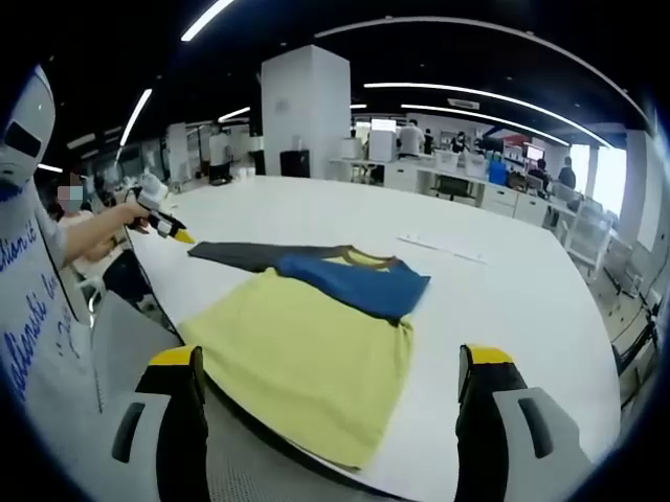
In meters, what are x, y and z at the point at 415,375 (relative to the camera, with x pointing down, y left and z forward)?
(0.174, -0.117, 0.258)

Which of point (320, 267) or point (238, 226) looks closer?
point (320, 267)

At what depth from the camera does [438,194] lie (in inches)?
121.07

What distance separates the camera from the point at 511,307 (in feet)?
1.128

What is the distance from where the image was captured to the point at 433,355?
28.5 cm

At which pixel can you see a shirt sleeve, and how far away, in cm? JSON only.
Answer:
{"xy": [247, 254], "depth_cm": 56.3}

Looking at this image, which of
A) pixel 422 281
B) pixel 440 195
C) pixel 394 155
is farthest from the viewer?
pixel 440 195

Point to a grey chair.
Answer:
(111,351)

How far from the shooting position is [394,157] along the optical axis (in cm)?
249.4

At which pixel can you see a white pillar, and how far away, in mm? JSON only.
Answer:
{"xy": [305, 105], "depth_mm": 2564}

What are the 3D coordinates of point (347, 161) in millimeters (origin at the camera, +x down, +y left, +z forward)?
(-1144, -205, 2652)

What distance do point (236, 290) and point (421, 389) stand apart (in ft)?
1.263

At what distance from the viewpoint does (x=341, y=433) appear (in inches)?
7.51

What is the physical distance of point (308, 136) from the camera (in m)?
2.765

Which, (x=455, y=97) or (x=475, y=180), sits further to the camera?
(x=455, y=97)

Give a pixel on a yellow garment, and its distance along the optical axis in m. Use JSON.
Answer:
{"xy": [305, 351], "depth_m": 0.303}

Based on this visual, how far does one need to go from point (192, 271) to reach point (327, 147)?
116.76 inches

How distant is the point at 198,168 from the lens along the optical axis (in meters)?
5.358

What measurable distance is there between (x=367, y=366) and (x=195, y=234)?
0.722 metres

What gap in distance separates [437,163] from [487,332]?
232.1cm

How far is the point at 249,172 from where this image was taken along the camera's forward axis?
1625mm
